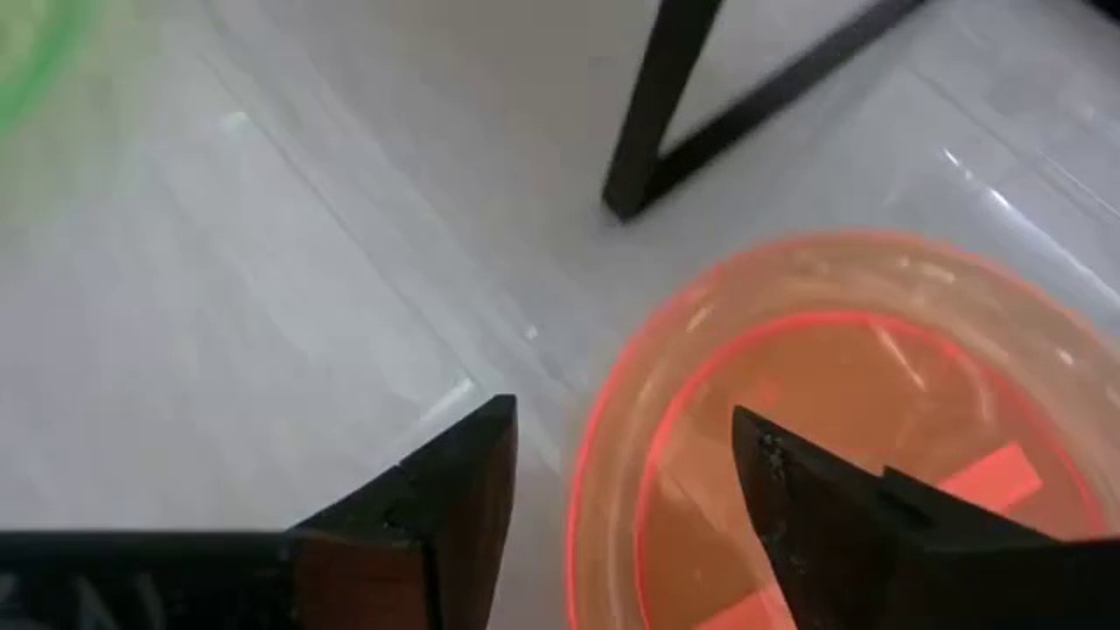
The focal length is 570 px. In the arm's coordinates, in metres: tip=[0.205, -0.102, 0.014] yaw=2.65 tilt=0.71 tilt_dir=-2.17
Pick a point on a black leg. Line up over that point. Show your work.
Black leg: at (648, 174)
Spot straight below the gripper: (591, 439)
Error right in the image ≈ 0.017 m
Error up in the image ≈ 0.076 m
Image right, in the arm's axes = (cos(yaw), sin(yaw)) = (cos(2.65), sin(2.65)) = (-0.882, 0.472)
Image up, in the arm's axes = (-sin(yaw), cos(yaw)) = (-0.472, -0.882)
Move = error right × image right + error up × image up = 0.017 × (-0.882, 0.472) + 0.076 × (-0.472, -0.882) = (-0.051, -0.059) m
Goal = tip + move = (0.205, -0.102) + (-0.051, -0.059) = (0.154, -0.161) m
Length of the move = √((-0.051)² + (-0.059)²) = 0.078 m
Lined up already (within 0.02 m)? 0.078 ≥ 0.02, so no
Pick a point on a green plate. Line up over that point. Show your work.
Green plate: at (44, 34)
Spot straight below the gripper: (591, 439)
Error right in the image ≈ -0.157 m
Error up in the image ≈ 0.110 m
Image right, in the arm's axes = (cos(yaw), sin(yaw)) = (cos(2.65), sin(2.65)) = (-0.882, 0.472)
Image up, in the arm's axes = (-sin(yaw), cos(yaw)) = (-0.472, -0.882)
Move = error right × image right + error up × image up = -0.157 × (-0.882, 0.472) + 0.110 × (-0.472, -0.882) = (0.087, -0.171) m
Goal = tip + move = (0.205, -0.102) + (0.087, -0.171) = (0.292, -0.273) m
Length of the move = √(0.087² + (-0.171)²) = 0.192 m
Lined up already (within 0.02 m)? 0.192 ≥ 0.02, so no
